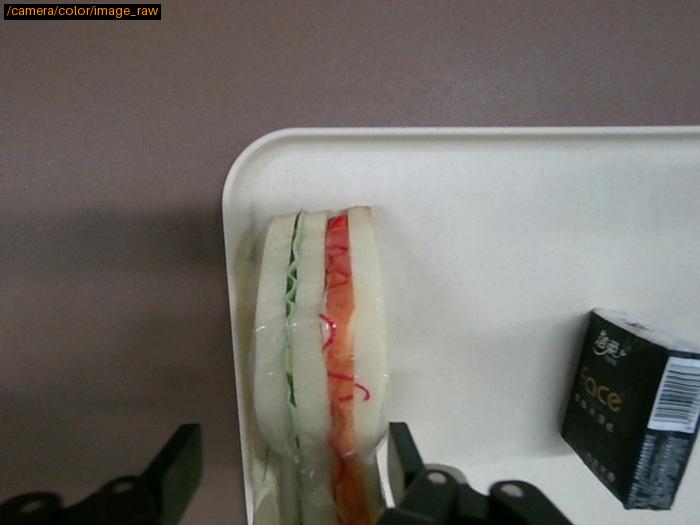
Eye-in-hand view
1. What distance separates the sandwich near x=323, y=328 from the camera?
roughly 5.8 inches
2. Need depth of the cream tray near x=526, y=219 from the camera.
roughly 8.3 inches
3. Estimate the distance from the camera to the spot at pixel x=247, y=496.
roughly 9.1 inches
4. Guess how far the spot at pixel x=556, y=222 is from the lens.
roughly 8.4 inches
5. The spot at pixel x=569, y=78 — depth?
roughly 7.9 inches
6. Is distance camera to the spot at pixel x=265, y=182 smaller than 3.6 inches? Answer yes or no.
no
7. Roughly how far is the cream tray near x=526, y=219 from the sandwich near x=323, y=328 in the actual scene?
roughly 4.9 inches
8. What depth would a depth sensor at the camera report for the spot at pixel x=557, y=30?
roughly 7.8 inches
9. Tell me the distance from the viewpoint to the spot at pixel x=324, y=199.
roughly 8.1 inches
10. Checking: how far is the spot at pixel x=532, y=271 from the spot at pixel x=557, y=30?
roughly 4.5 inches
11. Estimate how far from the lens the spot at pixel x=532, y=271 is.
roughly 8.5 inches
